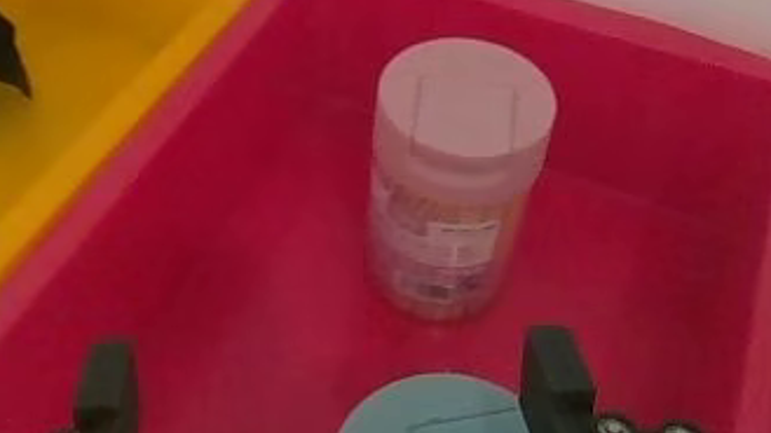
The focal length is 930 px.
how wide would u say the pink-lidded jar is
Report lengths in cm. Just the number.
=> 4.5
Guess how far the pink-lidded jar is from the lens. Report lengths in cm. Just the number.
=> 25.6
Work out how long the pink-lidded jar is. Report lengths in cm. Just the number.
=> 8.7
